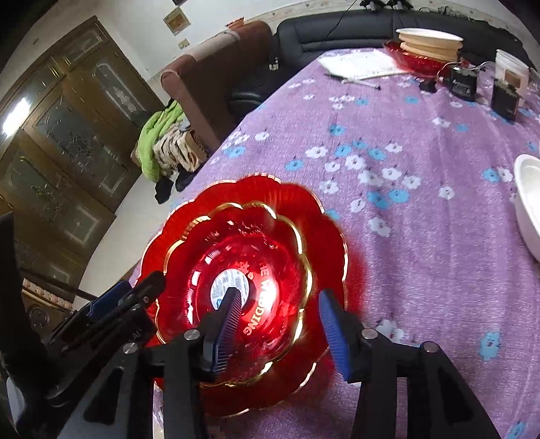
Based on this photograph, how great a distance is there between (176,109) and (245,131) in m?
2.06

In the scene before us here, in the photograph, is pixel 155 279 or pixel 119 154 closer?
pixel 155 279

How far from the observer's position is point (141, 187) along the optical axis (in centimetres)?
230.9

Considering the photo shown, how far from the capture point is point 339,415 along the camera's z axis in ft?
0.32

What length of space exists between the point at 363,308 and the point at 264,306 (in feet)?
0.26

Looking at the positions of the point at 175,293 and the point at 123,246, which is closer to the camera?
the point at 175,293

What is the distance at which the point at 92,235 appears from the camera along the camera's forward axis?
2113 millimetres

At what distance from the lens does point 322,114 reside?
29.8cm

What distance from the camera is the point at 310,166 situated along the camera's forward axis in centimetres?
24.7

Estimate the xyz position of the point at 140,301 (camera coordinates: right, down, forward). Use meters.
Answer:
(-0.090, 0.054, 0.122)

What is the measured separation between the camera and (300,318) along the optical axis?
14.0 centimetres

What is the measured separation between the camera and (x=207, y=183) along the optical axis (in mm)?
290

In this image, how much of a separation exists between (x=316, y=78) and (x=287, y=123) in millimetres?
189

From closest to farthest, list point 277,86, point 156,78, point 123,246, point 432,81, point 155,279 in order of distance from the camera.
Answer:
point 155,279, point 432,81, point 277,86, point 123,246, point 156,78

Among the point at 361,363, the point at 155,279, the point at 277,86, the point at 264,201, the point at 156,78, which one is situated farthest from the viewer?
the point at 156,78

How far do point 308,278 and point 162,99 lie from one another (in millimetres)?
3484

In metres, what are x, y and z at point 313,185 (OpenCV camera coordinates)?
(0.047, -0.037, 0.230)

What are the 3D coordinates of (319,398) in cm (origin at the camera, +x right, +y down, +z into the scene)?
(3.4, 12.5, 11.2)

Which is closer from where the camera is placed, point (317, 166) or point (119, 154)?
point (317, 166)

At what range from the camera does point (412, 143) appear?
0.687ft

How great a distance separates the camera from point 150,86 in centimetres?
240.6

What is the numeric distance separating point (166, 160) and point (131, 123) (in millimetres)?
1412

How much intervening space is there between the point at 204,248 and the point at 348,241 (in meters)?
0.14
